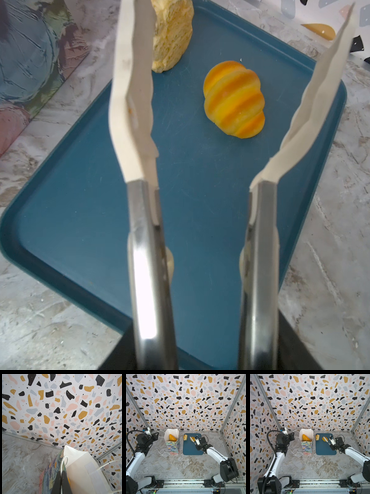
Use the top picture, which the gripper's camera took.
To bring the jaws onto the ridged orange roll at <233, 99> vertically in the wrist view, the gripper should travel 6.3 cm up.
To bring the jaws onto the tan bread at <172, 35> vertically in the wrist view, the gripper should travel 12.1 cm up.
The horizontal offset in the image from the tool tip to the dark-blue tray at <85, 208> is 12.6 cm to the left.
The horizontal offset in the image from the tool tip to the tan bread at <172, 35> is 3.6 cm to the left.
